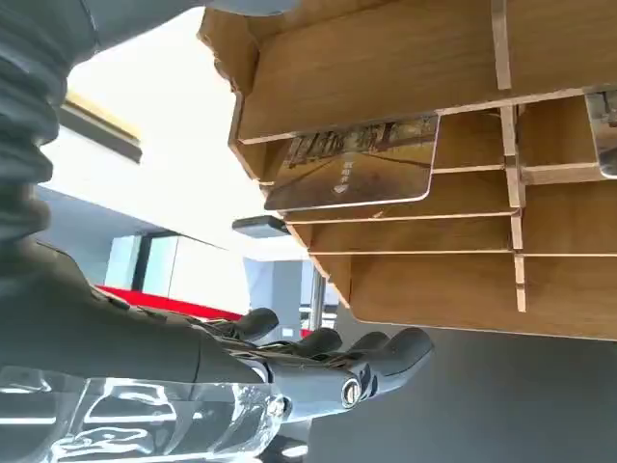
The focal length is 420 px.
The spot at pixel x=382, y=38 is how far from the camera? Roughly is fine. 14 centimeters.
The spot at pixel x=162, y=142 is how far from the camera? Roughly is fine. 35 centimeters.
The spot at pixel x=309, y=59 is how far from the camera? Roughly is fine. 16 centimeters.
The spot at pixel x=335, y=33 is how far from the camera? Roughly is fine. 15 centimeters.
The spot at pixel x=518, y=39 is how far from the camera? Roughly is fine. 12 centimeters.
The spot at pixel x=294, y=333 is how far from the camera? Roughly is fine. 165 centimeters.
